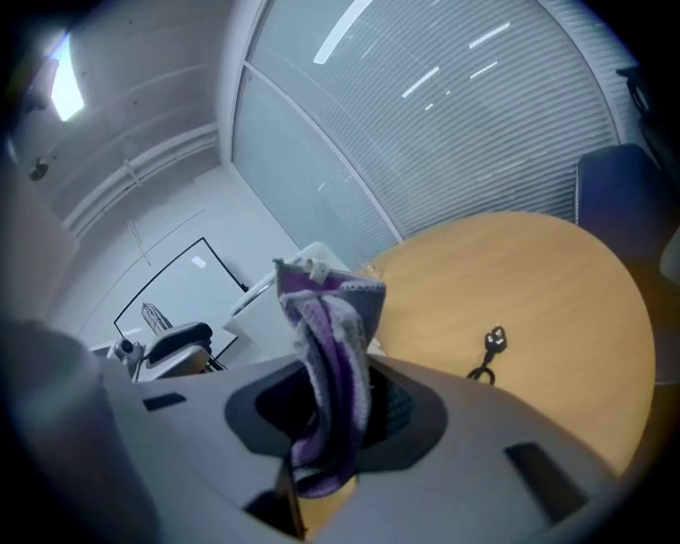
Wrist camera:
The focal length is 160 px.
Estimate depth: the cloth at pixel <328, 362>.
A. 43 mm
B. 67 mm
B.
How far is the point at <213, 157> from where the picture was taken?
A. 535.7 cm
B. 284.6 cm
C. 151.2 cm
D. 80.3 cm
C.
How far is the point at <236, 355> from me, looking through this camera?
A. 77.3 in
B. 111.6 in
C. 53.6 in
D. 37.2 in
C.
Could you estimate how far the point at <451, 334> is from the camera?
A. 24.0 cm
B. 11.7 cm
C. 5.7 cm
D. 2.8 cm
A.
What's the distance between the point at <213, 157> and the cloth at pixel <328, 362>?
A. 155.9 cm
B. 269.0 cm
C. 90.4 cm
B.
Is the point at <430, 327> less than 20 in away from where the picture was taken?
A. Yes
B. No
A.
